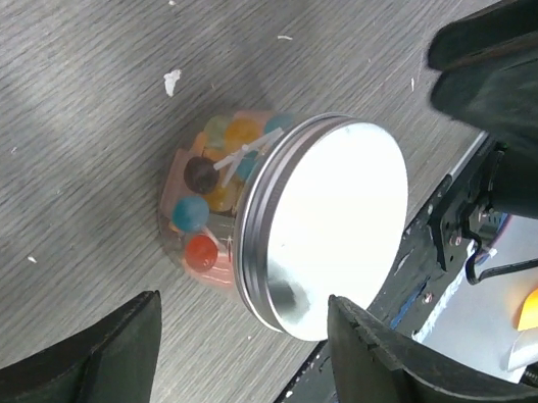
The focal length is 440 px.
### Distance, the lid located at (x=321, y=219) to the jar located at (x=281, y=213) in cm?
2.1 cm

### How wide is the jar located at (x=281, y=213) where the fingers would close on it in cm?
6.8 cm

### Give an estimate of the overall length of the jar located at (x=281, y=213). Measure in cm.
10.0 cm

